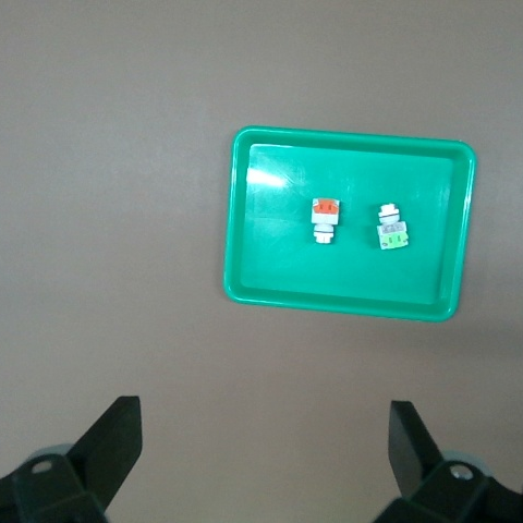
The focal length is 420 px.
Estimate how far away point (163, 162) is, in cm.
62.2
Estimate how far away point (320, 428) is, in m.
0.660
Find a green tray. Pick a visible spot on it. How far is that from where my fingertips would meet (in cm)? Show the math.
Where the fingertips would meet: pixel (265, 425), depth ~ 16.4 cm
Green tray: pixel (282, 168), depth ~ 61.2 cm
Ahead = object depth - fingertip depth = 61.2 - 16.4 = 44.8 cm
Right of the fingertips ~ -0.3 cm
Down from the fingertips ~ -20.4 cm
Distance = sqrt(ahead**2 + right**2 + down**2) = sqrt(44.8**2 + (-0.3)**2 + (-20.4)**2) = 49.2 cm
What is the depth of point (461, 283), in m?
0.618
